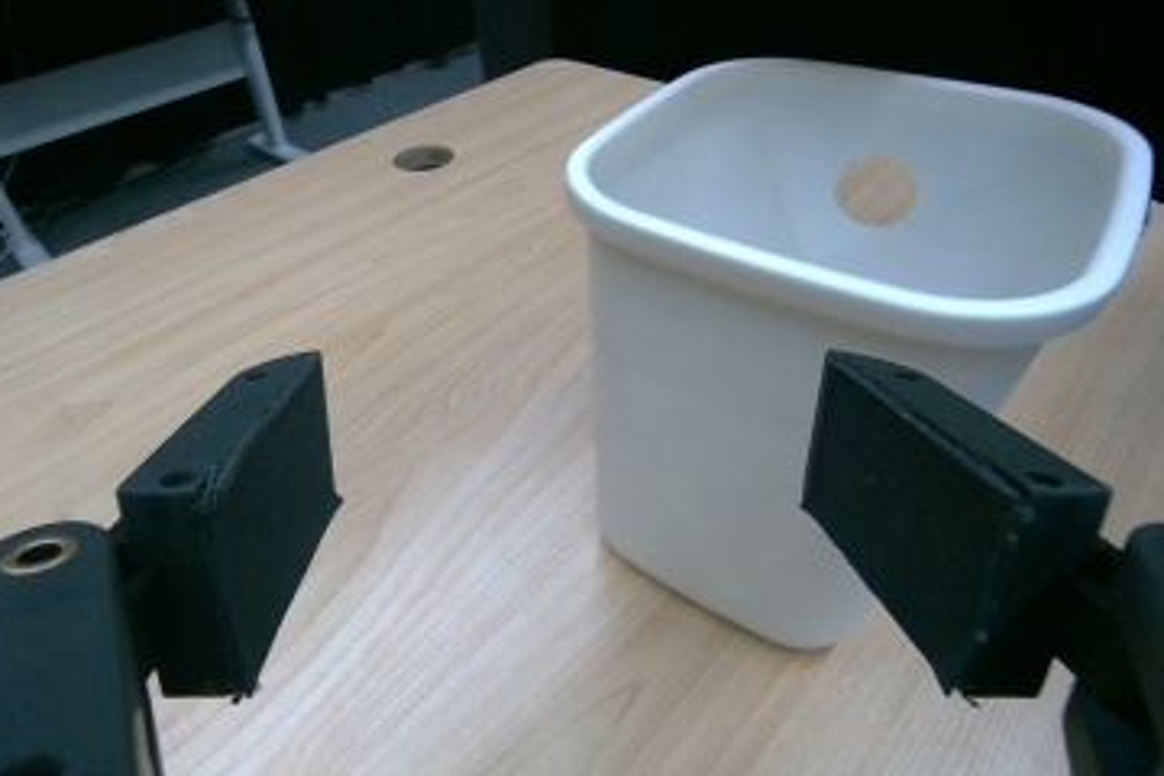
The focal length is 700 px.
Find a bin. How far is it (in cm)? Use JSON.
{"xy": [826, 205], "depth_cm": 25.2}
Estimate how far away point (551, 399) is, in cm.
34.7
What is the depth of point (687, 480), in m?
0.219
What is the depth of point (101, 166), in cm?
202.8
